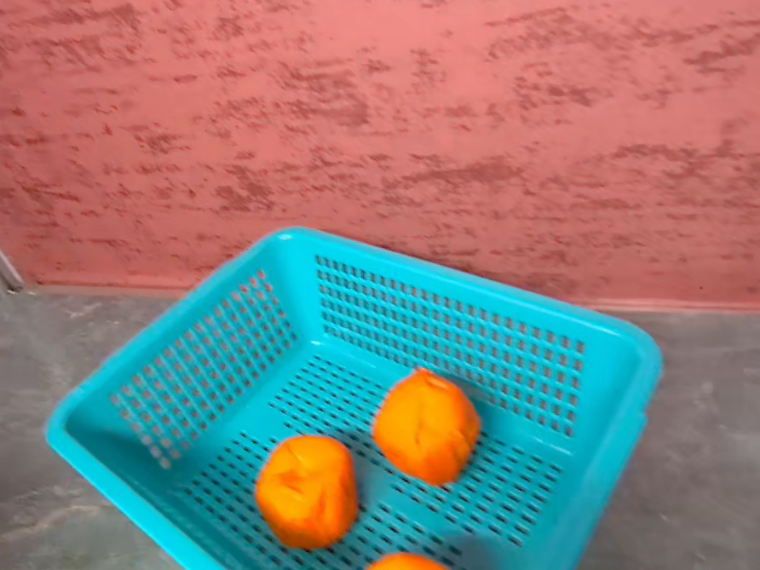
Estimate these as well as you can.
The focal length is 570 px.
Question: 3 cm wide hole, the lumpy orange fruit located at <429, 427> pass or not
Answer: no

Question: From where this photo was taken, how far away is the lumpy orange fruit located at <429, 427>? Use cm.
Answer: 40.2 cm

